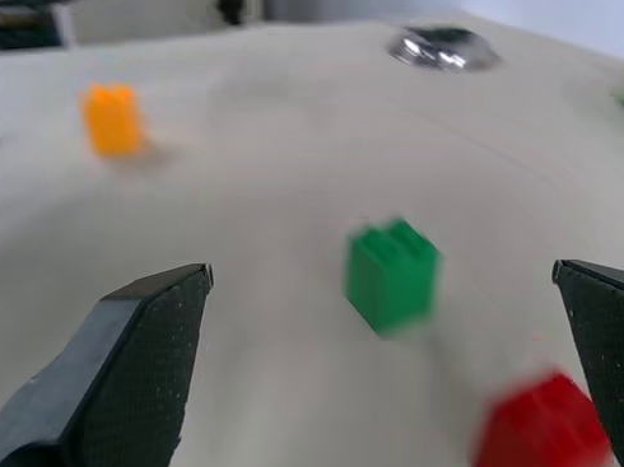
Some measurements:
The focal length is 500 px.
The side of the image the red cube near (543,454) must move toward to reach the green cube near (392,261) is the left.
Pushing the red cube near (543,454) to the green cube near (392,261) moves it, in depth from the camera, farther
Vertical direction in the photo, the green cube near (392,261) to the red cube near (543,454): down.
